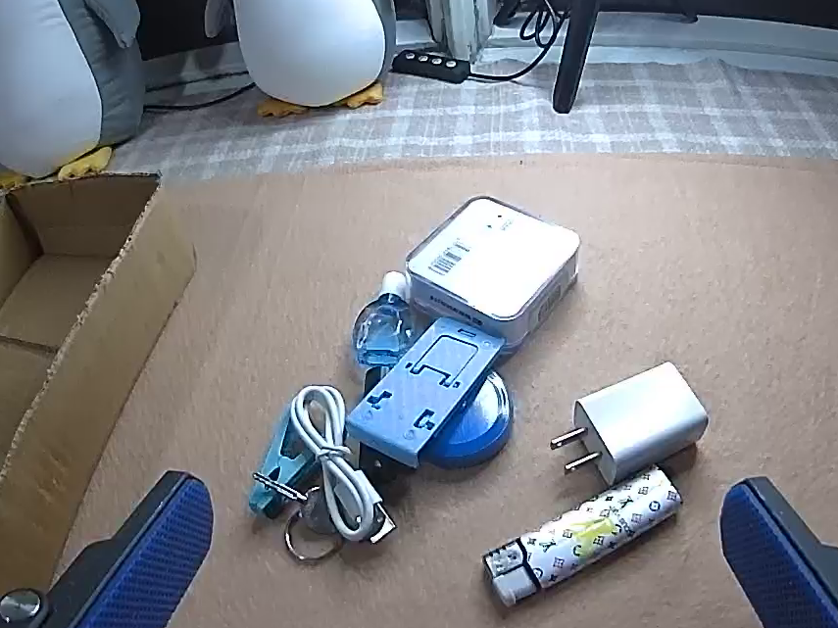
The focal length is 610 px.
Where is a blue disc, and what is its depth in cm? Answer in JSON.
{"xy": [479, 430], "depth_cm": 25.0}
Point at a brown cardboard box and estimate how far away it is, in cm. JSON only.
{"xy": [0, 391], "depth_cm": 29.3}
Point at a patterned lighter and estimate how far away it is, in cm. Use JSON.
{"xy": [626, 510], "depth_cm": 22.3}
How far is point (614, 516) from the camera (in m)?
0.222
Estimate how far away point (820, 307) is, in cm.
29.2
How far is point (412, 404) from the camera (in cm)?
25.1
